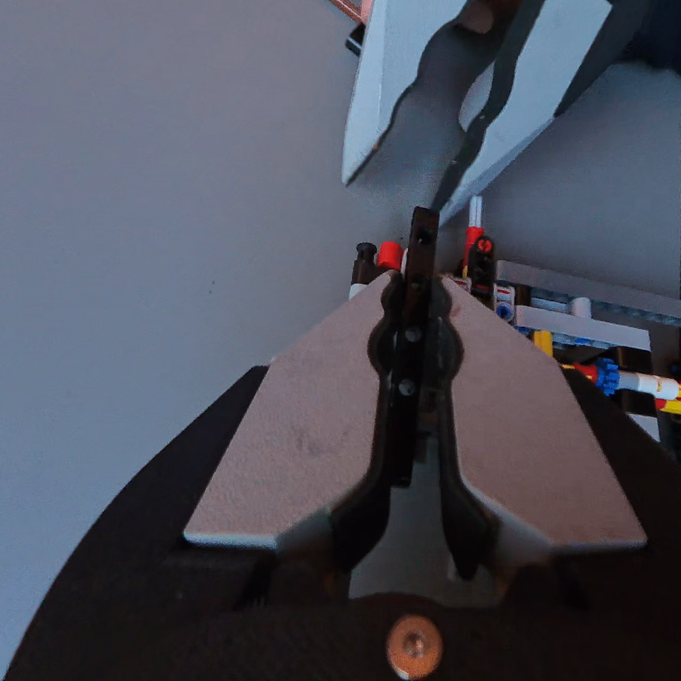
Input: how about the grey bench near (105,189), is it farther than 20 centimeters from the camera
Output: no
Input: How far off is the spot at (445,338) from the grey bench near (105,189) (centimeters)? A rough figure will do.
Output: Best guess: 13 centimeters.
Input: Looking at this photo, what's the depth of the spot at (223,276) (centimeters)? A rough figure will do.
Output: The depth is 17 centimeters.
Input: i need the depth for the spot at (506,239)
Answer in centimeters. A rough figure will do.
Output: The camera is 21 centimeters from the spot at (506,239).
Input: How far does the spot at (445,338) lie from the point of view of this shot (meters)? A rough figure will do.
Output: Maybe 0.11 meters.
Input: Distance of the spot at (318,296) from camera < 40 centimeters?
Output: yes
